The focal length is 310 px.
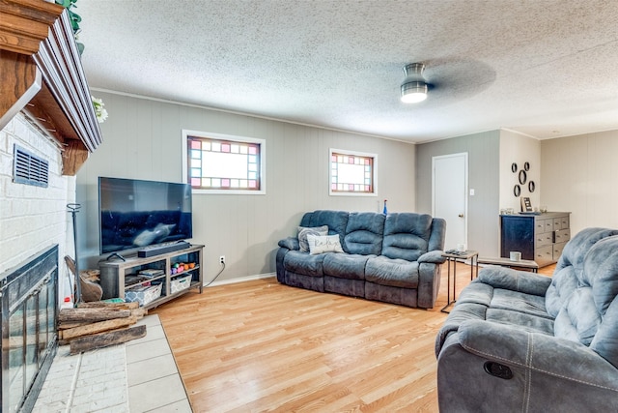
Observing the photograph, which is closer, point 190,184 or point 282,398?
point 282,398

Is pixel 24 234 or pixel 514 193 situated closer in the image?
pixel 24 234

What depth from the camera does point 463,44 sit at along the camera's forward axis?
2.40 metres

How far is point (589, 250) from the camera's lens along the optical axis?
178 centimetres

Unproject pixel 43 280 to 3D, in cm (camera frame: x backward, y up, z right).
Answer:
(-160, -39, -138)

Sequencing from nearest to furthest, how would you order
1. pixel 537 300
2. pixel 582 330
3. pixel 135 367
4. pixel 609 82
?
pixel 582 330 → pixel 135 367 → pixel 537 300 → pixel 609 82

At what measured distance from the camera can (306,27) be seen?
217 cm

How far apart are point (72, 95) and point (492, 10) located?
2.38 metres

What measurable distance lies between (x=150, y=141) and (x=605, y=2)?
4146mm

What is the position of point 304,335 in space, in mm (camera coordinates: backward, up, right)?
(-2645, -1101, -37)

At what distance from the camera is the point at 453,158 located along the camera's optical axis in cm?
586

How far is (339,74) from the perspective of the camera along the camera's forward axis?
2.99 m

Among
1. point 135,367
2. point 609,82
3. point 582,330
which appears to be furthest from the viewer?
point 609,82

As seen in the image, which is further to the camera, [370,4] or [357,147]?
[357,147]

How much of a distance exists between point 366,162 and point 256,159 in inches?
91.6

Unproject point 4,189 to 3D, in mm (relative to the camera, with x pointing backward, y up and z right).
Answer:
(-1138, 64, -1124)

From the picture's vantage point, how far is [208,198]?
4.11 meters

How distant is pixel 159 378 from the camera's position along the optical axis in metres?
1.68

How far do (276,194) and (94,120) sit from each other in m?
2.90

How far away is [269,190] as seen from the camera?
4.61 m

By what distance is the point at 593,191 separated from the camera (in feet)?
18.2

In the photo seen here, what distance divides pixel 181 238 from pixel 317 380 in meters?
2.44

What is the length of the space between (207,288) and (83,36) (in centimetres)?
291
